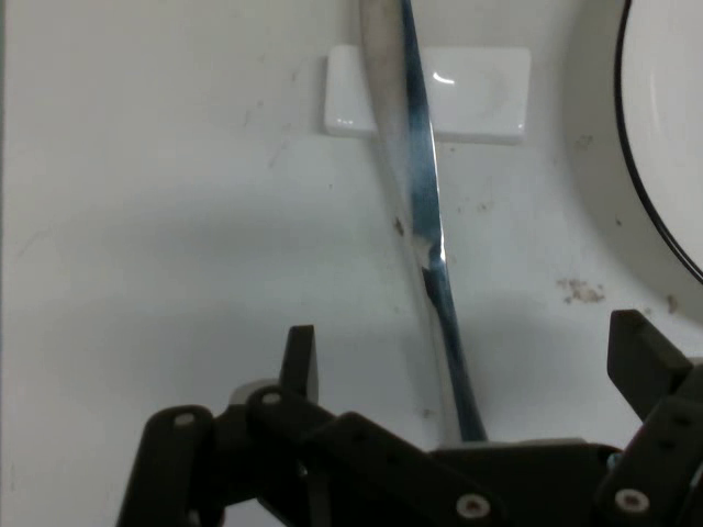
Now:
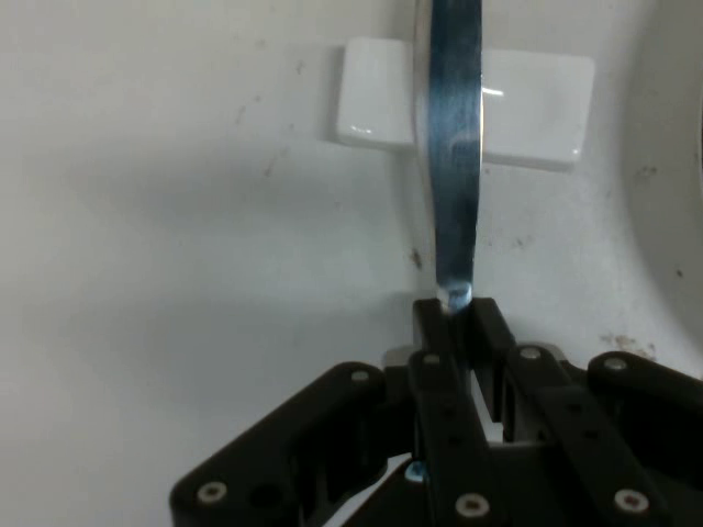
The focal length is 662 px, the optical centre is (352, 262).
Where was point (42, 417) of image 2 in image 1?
[97, 383]
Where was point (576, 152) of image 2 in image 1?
[521, 127]
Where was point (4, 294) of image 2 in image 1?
[61, 282]
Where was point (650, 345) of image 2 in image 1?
[599, 285]
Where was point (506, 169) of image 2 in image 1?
[468, 147]
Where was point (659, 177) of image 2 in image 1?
[595, 143]
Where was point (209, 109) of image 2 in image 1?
[220, 115]
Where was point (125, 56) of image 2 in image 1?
[150, 78]
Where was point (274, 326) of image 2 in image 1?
[284, 292]
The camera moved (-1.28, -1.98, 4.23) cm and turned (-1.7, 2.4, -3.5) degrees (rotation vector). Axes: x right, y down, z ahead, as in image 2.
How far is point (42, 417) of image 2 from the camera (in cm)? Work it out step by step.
In image 1: (97, 383)
Lens distortion: small
With the camera's turn undone = (97, 383) rotated by (1.7, -2.4, 3.5) degrees = (59, 348)
Parallax in y = 348 - 417 = -69 px
Pixels from centre = 348 - 262 = 86 px
Depth = (focal length * move down - pixels from centre * move ahead) / parallax = (662 * (-1.98) - 86 * 4.23) / (-69) = (-1310.76 - 363.78) / (-69) = -1674.54 / (-69) = 24.3 cm
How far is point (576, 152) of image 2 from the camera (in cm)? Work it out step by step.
In image 1: (521, 127)
Lens distortion: small
With the camera's turn undone = (521, 127) rotated by (1.7, -2.4, 3.5) degrees = (501, 118)
Parallax in x = 501 - 576 = -75 px
Pixels from centre = 501 - 352 = 149 px
Depth = (focal length * move right - pixels from centre * move ahead) / parallax = (662 * (-1.28) - 149 * 4.23) / (-75) = (-847.36 - 630.27) / (-75) = -1477.63 / (-75) = 19.7 cm
